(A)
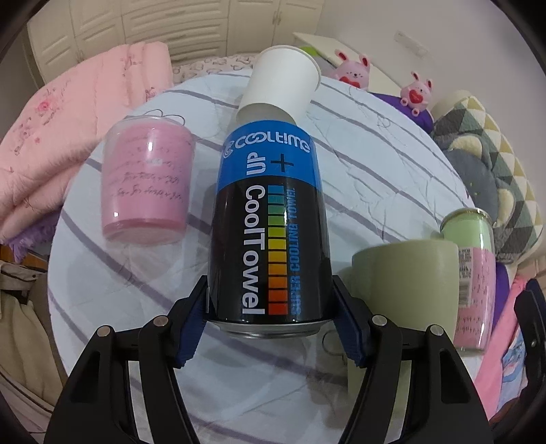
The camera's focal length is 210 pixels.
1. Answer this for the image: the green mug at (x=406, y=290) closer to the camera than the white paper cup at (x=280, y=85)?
Yes
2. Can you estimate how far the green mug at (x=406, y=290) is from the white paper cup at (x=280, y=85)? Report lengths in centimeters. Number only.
16.3
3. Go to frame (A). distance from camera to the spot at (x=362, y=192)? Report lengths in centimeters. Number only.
17.7
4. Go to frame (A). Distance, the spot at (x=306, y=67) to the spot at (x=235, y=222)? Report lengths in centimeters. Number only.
16.5
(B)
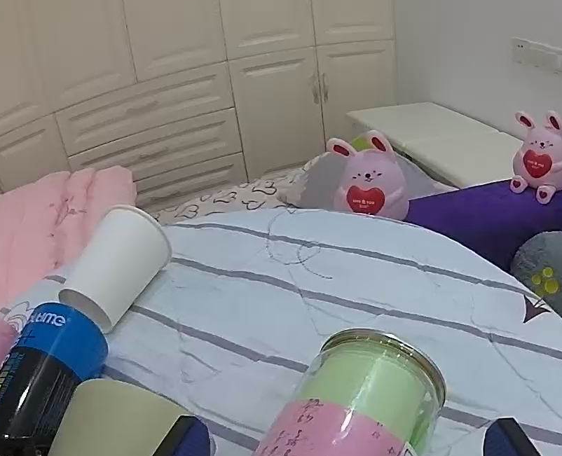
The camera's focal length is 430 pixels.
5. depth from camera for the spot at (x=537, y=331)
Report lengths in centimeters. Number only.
24.3
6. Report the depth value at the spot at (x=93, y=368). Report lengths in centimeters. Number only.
25.6
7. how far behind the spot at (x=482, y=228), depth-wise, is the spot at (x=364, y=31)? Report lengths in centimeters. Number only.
119.5
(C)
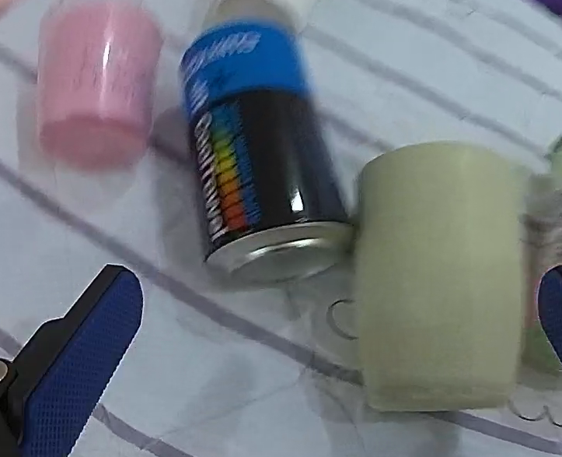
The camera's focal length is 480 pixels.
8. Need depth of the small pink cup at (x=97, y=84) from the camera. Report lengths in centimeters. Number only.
19.8
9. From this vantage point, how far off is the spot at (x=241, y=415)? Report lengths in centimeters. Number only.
19.7
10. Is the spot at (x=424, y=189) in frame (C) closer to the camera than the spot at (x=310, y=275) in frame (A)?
No
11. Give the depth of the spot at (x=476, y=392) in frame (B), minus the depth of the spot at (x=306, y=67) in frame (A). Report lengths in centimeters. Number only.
5.9
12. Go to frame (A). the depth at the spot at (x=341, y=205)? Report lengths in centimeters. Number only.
16.7
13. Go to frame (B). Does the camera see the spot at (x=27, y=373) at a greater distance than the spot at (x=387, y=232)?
No
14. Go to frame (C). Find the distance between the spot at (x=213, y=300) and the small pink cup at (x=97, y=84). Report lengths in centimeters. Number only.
11.0
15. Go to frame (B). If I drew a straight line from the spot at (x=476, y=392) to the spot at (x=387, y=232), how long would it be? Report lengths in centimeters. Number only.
18.5
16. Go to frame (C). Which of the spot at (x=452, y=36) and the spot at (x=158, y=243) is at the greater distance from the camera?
spot at (x=452, y=36)
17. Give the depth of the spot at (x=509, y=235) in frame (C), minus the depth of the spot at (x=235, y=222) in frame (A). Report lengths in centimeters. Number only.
9.0
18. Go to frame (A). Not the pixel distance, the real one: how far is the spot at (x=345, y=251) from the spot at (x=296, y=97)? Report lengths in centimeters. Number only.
12.9
